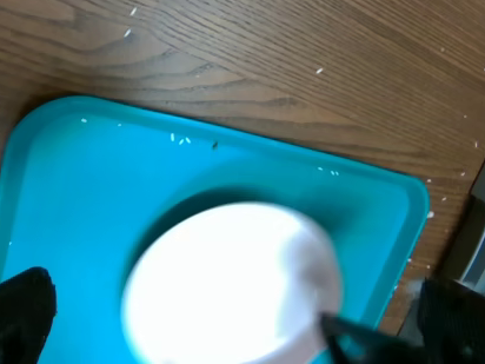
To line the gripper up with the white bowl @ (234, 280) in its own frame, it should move 0.3 cm left and 18.7 cm down.
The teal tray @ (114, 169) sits 28.5 cm from the camera.
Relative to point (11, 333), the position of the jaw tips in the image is higher.
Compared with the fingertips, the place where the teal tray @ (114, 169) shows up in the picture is higher.
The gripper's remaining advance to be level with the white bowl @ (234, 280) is 19.2 cm.
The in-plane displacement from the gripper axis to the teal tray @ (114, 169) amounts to 9.2 cm left and 6.4 cm down.
